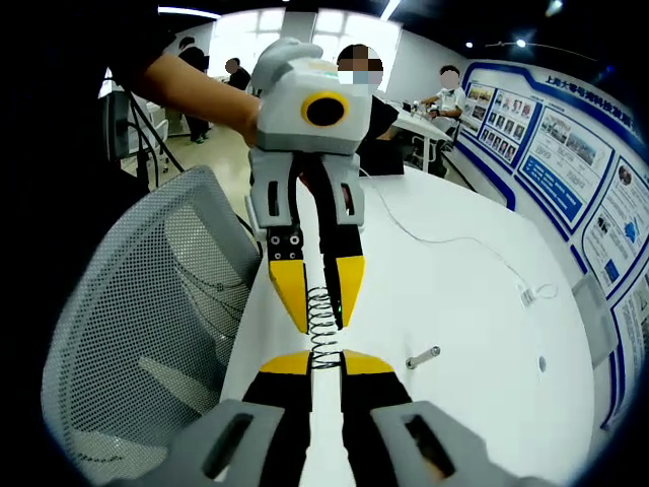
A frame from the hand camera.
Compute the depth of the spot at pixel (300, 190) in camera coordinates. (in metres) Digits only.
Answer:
0.451
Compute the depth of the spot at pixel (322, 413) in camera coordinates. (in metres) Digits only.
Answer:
0.182
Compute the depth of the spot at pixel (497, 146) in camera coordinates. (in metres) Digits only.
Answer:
2.109
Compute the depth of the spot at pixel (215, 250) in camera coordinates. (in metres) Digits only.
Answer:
0.254
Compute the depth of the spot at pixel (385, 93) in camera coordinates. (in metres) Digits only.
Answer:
3.311
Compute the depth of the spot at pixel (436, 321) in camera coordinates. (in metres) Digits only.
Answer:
0.285
